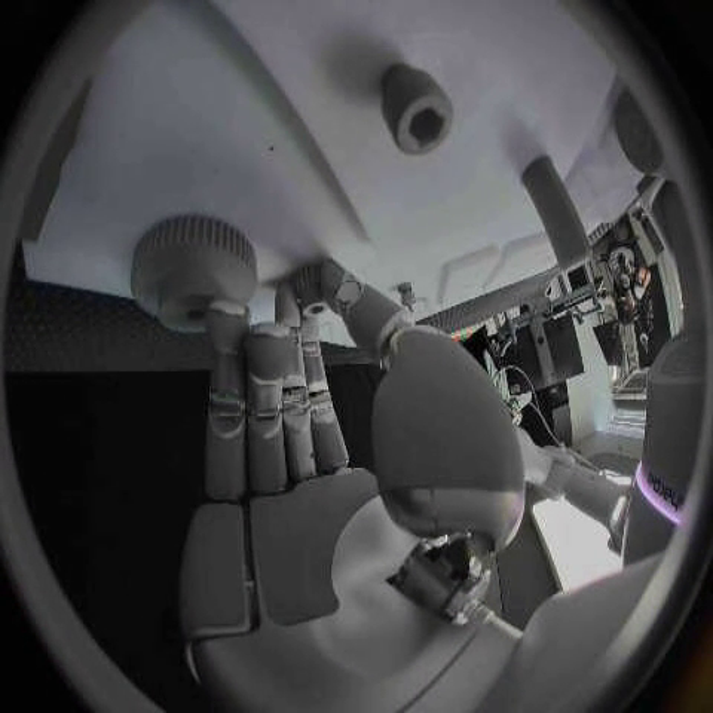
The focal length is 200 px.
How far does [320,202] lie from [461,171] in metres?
0.057

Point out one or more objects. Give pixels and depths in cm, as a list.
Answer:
- round knurled knob (193, 268): 5.7 cm

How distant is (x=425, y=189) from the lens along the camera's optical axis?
0.211 ft

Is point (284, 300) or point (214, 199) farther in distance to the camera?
point (284, 300)

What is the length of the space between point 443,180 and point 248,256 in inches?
3.24

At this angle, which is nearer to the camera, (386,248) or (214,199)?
(214,199)

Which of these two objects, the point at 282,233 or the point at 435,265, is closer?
the point at 282,233

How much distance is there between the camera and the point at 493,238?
12.3 centimetres

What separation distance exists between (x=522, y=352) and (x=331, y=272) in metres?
1.352

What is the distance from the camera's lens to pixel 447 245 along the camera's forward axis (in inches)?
4.99

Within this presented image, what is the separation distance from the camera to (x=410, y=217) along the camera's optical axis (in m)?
0.078

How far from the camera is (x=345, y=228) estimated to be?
9.1cm

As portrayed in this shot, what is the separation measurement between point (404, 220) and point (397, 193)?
0.64 inches

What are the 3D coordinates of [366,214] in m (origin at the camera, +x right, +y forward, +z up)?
(0.006, 0.069, 0.044)

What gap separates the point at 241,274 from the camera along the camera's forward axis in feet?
0.233

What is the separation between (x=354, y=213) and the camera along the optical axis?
0.084 m

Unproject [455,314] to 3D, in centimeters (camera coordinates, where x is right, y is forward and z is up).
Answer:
(21.4, 37.2, 6.9)

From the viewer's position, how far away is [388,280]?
160 mm
